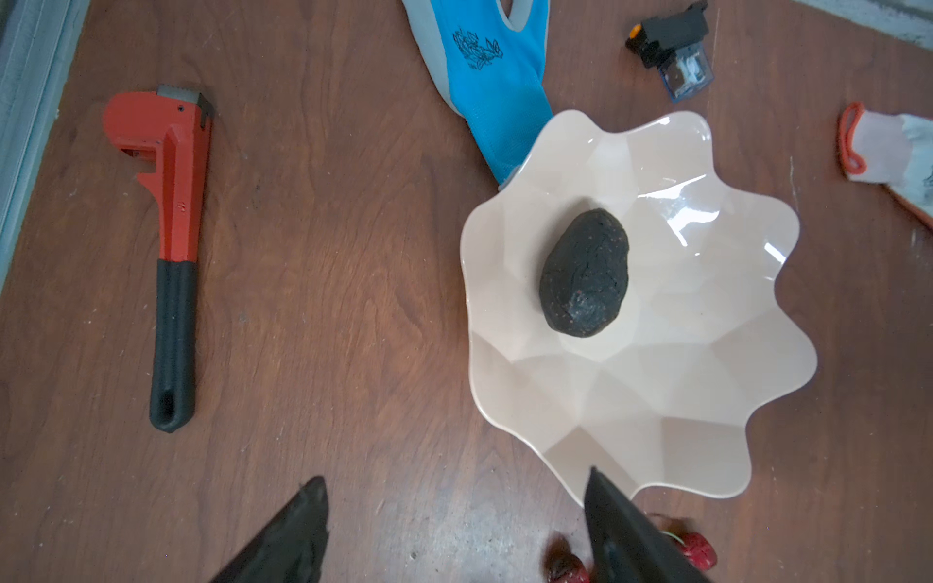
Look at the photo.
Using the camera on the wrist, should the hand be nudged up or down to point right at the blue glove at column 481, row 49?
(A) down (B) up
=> (B)
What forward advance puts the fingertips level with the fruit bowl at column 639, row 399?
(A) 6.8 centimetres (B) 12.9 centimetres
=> (B)
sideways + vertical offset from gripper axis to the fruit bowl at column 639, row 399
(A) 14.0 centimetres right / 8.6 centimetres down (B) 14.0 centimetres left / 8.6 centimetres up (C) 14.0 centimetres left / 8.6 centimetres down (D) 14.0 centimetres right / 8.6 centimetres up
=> (A)
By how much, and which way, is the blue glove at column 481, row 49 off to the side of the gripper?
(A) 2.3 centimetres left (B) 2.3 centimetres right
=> (B)
